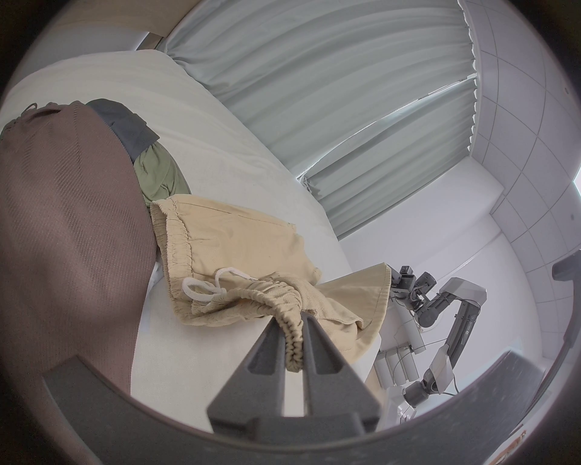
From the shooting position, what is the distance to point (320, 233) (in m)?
0.977

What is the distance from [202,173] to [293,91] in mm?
965

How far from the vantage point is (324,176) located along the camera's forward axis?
1445mm

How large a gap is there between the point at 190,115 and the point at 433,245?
2.871 m

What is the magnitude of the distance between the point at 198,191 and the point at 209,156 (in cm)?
15.2

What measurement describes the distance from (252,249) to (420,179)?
2.406 meters

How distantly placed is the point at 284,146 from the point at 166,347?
4.302 ft

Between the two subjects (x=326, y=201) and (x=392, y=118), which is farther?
(x=326, y=201)

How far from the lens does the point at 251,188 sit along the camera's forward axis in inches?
19.07

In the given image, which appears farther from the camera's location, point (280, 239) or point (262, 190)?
point (262, 190)

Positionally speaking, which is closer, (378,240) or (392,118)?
(392,118)

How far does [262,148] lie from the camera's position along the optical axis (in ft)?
3.064

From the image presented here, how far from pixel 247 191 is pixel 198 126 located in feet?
0.877

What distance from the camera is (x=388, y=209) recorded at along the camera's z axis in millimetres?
2096

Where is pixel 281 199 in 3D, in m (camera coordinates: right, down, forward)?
(-0.039, -0.144, 0.685)

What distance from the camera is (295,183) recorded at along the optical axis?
3.944 feet

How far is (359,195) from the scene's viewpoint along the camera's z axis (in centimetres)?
177.3

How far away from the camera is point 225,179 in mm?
384

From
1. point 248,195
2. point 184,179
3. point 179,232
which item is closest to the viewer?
point 179,232

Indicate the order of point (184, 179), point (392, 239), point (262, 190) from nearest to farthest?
point (184, 179) → point (262, 190) → point (392, 239)

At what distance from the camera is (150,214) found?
0.168 m

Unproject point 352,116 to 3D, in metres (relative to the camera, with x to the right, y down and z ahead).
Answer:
(0.482, -0.906, 0.996)

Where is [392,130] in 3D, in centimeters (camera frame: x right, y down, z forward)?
(92.2, -92.8, 110.3)
